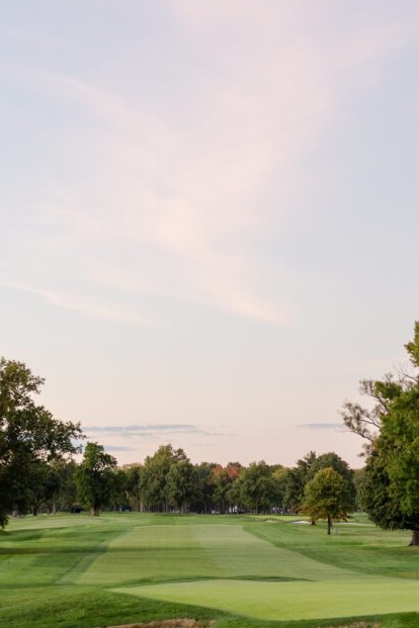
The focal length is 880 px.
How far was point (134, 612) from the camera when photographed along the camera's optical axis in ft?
90.9

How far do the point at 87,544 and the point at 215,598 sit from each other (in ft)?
155

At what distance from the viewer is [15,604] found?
101ft

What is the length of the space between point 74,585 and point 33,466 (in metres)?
27.3

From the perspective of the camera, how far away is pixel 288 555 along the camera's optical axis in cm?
6309

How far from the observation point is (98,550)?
223 ft

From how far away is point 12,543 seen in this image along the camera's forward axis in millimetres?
79469

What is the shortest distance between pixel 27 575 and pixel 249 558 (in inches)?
684

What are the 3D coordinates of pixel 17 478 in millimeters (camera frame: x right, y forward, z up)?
(-14865, 68327, -12768)

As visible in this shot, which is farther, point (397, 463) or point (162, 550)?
point (162, 550)

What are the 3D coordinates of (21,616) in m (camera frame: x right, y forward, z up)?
(-5.87, 27.79, -9.44)

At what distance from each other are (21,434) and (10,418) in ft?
5.03

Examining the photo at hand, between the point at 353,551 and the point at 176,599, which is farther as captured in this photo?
the point at 353,551

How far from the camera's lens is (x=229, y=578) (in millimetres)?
43482

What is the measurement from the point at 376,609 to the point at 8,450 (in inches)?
1931

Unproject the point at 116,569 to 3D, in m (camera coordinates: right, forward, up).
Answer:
(-5.38, 51.59, -14.81)

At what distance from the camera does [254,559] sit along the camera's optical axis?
194 feet

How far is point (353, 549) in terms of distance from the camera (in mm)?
69050

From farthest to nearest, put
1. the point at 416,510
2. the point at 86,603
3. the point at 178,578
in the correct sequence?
the point at 416,510
the point at 178,578
the point at 86,603

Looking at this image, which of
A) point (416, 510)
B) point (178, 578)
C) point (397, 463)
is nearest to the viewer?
point (178, 578)

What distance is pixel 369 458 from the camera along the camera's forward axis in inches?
3046

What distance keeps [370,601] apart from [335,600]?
1336 millimetres

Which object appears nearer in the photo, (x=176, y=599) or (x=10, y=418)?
(x=176, y=599)
